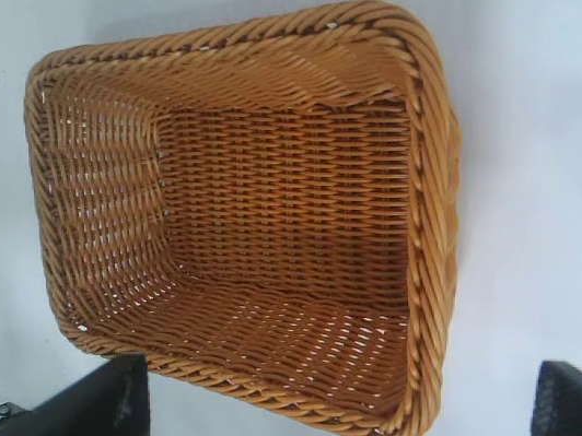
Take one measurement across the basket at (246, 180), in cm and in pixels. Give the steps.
Actual size ≈ 18.3 cm
Opposite edges: (229, 25), (278, 412)
Size in pixels = √((278 − 229)² + (412 − 25)²) = 390 px
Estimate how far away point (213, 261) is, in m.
0.41
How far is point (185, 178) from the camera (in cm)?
41.0
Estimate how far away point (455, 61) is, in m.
0.30
